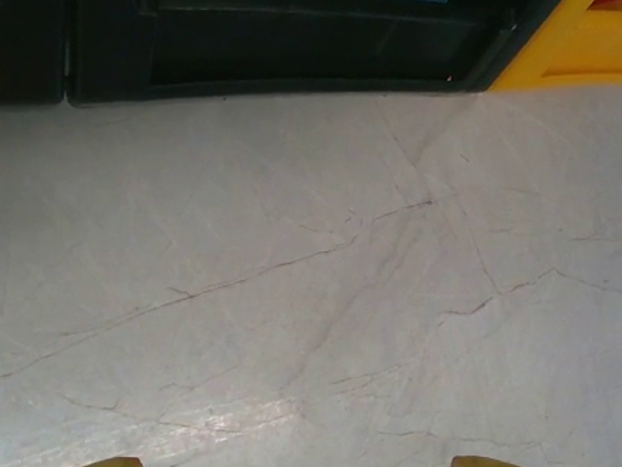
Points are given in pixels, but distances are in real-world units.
The Euclidean distance from pixel (559, 200) to pixel (529, 213) measures 2.0 centimeters.
From the viewpoint of this photo, pixel (519, 273) is 24.3 centimeters away.
Looking at pixel (437, 167) and pixel (17, 3), what sits nearer the lens is pixel (17, 3).
From the viewpoint of this photo, pixel (149, 133) is 15.5 centimeters away.
The camera depth at pixel (559, 200) is 25.1 centimeters.
Looking through the camera, pixel (144, 142) is about 15.5 centimeters away.
Pixel (17, 3) and pixel (144, 142) are 6.3 centimeters apart.
